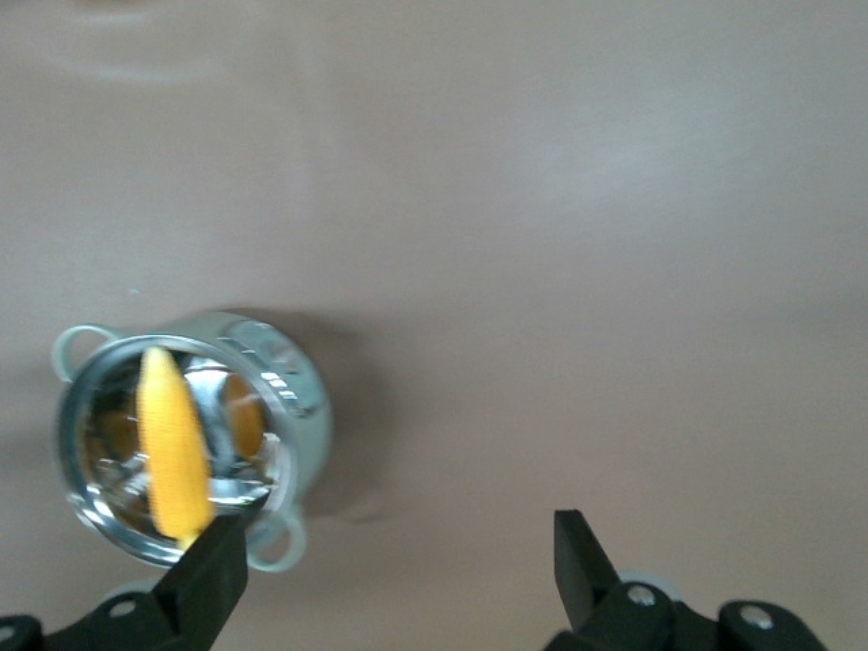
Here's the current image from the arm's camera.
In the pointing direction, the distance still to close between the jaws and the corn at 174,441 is 31 centimeters.
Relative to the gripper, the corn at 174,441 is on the left.
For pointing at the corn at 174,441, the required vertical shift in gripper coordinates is down.
